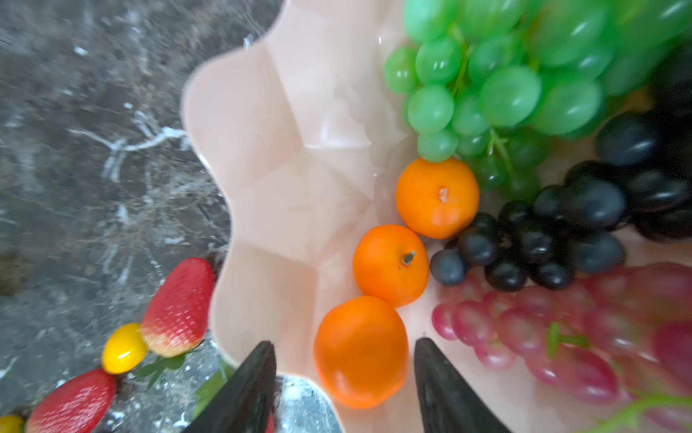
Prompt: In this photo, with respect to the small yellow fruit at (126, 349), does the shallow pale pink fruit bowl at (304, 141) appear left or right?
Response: right

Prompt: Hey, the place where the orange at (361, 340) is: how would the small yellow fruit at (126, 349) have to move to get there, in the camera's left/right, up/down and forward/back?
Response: 160 millimetres to the right, 39 millimetres up and 69 millimetres back

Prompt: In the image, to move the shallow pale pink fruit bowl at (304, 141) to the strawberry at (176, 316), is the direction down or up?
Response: down

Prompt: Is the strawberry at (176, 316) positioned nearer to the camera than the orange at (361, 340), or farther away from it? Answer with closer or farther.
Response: farther

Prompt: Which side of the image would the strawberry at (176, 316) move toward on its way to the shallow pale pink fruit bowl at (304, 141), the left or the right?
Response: right

